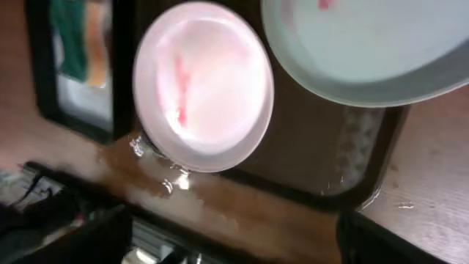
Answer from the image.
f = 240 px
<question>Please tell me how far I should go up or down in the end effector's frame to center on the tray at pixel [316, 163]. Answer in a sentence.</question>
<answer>In the tool frame, the vertical correction needed to align with the tray at pixel [316, 163] is 6.5 cm down.</answer>
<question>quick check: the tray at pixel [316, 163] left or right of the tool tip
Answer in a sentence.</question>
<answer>Relative to the gripper, the tray at pixel [316, 163] is on the right.</answer>
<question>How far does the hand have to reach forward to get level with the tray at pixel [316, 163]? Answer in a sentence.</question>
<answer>Depth-wise, along the approach, the tray at pixel [316, 163] lies in front of the fingers by 14.4 cm.</answer>
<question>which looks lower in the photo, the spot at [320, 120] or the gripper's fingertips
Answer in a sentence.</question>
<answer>In the photo, the gripper's fingertips appear lower than the spot at [320, 120].</answer>
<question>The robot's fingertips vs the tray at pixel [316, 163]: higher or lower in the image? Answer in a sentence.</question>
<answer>The robot's fingertips are lower in the image.</answer>
